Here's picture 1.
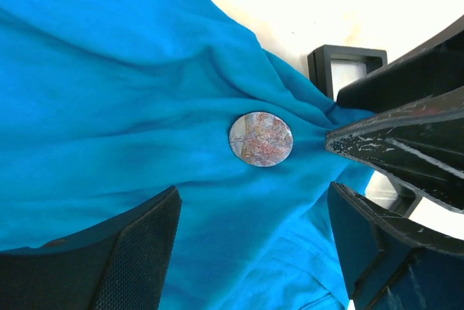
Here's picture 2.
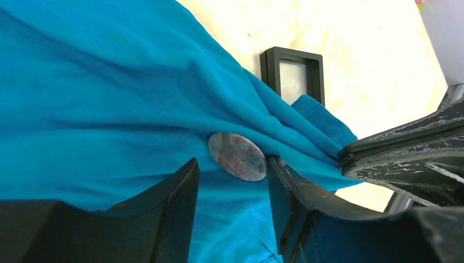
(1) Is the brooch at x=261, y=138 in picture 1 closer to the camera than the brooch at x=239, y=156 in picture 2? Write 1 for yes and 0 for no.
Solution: 0
